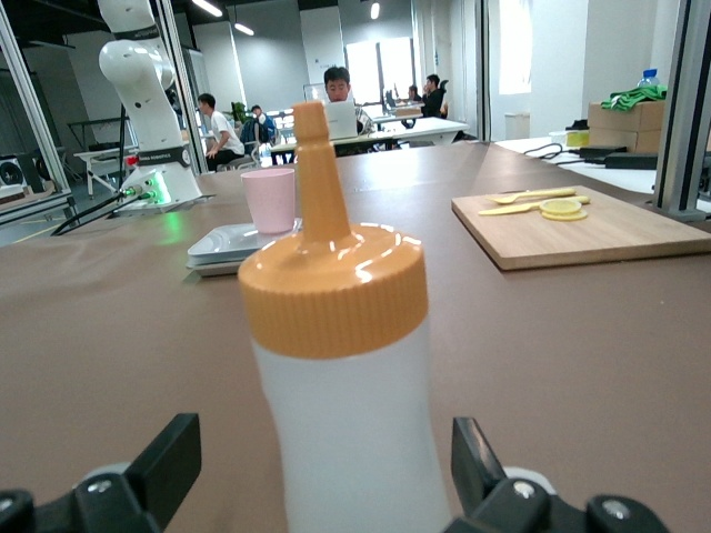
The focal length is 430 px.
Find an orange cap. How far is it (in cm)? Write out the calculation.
Pixel: (337, 289)
Edge pixels: (300, 103), (347, 354)
Span in pixels = √((347 − 300)² + (354 − 103)²) = 255 px
Actual span ≈ 6.3 cm
Distance from the camera = focal length × actual span ÷ span in pixels = 430 × 6.3 ÷ 255 = 10.6 cm
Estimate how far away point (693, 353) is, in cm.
31.1
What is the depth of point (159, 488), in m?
0.119
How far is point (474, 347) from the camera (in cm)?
35.1
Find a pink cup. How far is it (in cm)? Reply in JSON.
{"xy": [270, 188], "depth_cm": 57.8}
